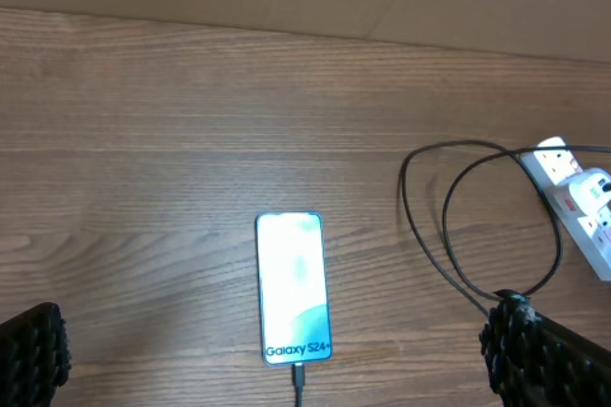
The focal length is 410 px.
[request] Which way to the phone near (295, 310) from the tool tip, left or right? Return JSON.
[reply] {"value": "right"}
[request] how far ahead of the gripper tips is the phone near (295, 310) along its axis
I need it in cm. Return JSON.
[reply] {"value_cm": 26.4}
